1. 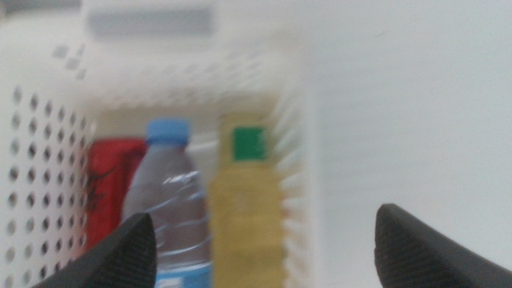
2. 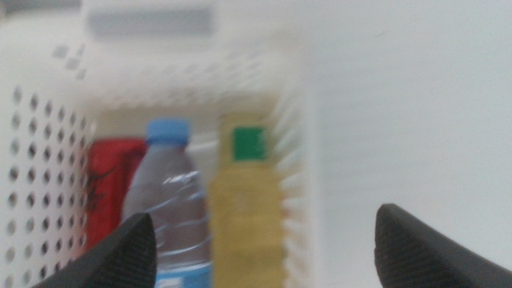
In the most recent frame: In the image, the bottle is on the left.
